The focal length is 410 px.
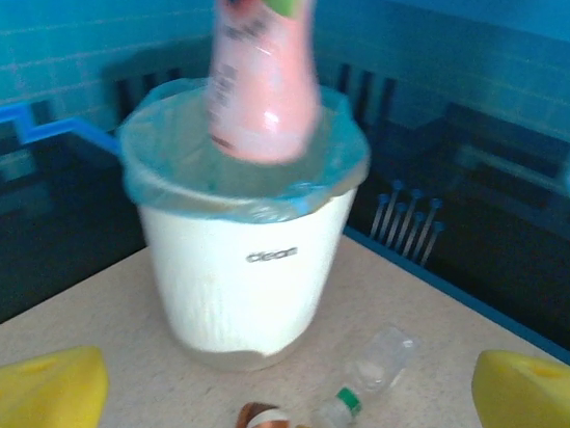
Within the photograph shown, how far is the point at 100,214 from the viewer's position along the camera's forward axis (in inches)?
24.27

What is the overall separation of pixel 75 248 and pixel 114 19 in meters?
0.331

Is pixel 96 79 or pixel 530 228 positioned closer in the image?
pixel 96 79

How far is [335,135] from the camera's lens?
47.3 centimetres

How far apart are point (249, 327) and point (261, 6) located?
364 millimetres

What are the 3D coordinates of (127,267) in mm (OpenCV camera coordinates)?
(-264, 90, 672)

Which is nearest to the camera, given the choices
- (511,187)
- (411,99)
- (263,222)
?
(263,222)

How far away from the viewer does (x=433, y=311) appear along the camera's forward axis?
65.9 centimetres

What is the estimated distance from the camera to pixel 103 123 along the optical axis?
55.6 centimetres

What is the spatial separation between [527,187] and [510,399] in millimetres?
586

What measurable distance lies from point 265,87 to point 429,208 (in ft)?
1.794

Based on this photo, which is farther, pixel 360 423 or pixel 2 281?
pixel 2 281

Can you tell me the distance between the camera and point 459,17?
1.790 ft

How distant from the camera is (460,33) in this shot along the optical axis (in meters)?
0.554

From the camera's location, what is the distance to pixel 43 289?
23.37 inches

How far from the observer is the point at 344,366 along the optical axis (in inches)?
22.13

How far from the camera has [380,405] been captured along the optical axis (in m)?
0.519

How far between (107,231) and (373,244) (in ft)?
1.580

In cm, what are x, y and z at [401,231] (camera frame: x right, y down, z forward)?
(21.6, 3.2, 75.3)

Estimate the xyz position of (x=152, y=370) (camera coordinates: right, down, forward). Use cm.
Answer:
(-17.7, 20.8, 52.9)

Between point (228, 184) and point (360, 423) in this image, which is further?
point (228, 184)

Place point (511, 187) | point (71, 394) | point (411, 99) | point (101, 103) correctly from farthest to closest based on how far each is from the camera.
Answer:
point (411, 99)
point (511, 187)
point (101, 103)
point (71, 394)

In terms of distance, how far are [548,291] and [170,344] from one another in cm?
57.1
